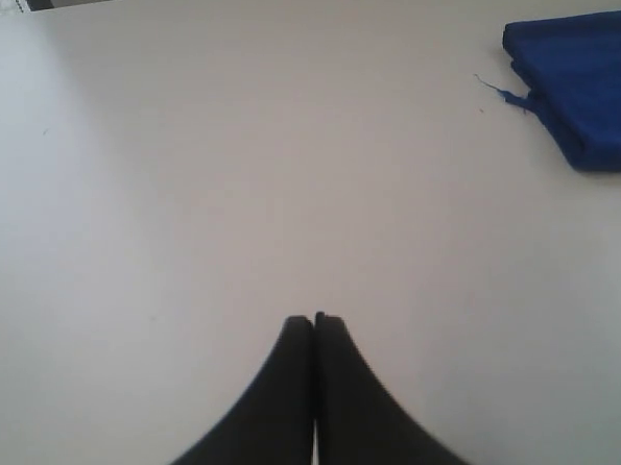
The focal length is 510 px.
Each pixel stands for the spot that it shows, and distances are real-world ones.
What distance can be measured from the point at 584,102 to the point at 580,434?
0.796ft

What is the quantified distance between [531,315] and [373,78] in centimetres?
26.1

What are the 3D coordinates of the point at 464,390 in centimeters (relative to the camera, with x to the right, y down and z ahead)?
(6.8, 7.0, 23.2)

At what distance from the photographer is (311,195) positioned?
1.111 feet

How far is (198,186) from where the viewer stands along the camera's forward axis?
14.07 inches

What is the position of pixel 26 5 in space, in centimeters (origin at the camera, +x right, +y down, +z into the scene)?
(-39.4, -31.5, 70.8)

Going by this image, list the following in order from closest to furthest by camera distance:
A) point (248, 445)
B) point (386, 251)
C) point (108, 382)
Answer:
1. point (248, 445)
2. point (108, 382)
3. point (386, 251)

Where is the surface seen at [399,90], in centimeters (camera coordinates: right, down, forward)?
(7.4, -11.8, 42.4)

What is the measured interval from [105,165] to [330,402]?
0.352m

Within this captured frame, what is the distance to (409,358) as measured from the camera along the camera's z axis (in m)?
0.245

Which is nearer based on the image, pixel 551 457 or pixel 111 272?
pixel 551 457

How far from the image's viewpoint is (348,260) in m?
0.294

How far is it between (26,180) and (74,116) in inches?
3.60

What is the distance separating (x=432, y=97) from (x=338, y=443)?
1.241 feet

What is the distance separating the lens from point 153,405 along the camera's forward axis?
0.242m

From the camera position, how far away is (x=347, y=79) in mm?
447

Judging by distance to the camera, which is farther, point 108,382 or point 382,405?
point 108,382

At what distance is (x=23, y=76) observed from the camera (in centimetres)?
52.1

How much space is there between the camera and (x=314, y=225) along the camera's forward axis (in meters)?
0.317

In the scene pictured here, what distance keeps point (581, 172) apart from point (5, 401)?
1.141ft

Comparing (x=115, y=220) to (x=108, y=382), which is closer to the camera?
(x=108, y=382)

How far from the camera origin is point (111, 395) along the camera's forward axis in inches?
9.74

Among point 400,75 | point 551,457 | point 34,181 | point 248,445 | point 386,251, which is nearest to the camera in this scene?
point 248,445
